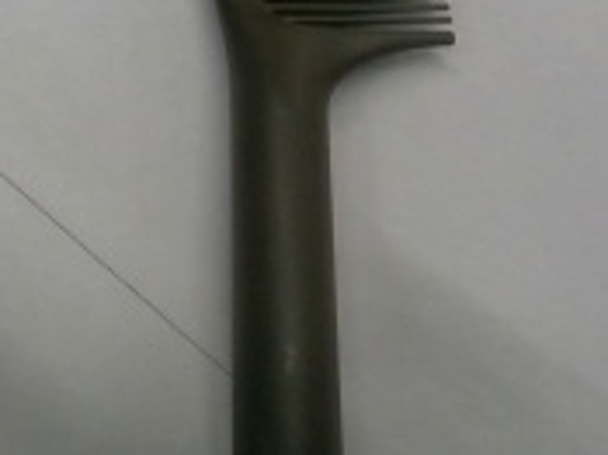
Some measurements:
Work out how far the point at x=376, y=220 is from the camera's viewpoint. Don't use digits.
fifteen centimetres
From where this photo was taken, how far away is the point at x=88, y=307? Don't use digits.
fifteen centimetres
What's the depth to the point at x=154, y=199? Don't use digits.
fifteen centimetres
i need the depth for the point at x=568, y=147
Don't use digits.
fifteen centimetres
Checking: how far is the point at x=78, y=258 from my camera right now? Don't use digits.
fifteen centimetres
